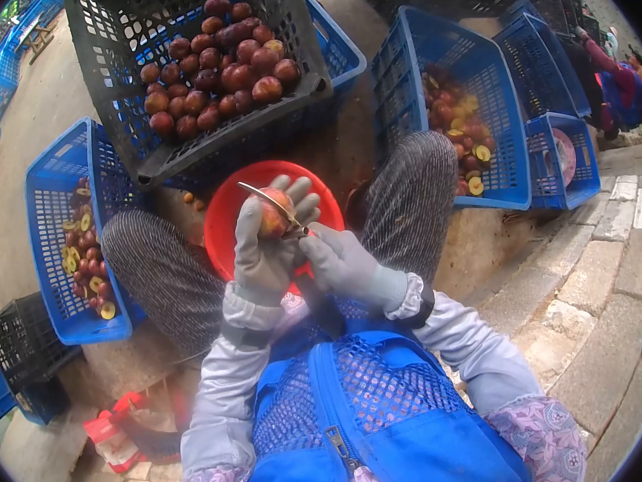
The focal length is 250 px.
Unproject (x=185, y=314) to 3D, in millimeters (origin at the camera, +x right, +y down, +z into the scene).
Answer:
(-197, 109, 317)

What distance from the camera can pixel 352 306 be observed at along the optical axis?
1.204 feet

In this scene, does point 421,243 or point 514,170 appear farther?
point 514,170

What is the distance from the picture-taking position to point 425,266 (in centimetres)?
35.0

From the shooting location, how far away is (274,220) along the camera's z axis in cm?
24.5

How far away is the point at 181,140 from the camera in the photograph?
454 mm

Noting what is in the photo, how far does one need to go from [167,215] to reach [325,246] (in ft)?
2.27

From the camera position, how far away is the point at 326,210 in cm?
51.1

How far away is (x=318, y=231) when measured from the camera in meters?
0.28

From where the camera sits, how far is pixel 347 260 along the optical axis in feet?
0.87

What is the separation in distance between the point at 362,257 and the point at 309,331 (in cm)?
14.6

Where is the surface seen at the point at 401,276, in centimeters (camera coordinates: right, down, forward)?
(9.7, 4.3, 29.2)

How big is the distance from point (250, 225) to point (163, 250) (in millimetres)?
185

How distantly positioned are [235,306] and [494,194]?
2.480 feet

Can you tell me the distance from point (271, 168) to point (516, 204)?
60.1 cm

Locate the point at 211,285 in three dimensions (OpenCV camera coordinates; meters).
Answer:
(-0.167, 0.069, 0.356)

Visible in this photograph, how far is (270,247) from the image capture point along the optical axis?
289 mm

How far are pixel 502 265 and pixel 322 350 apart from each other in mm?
977

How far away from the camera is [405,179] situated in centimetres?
32.5
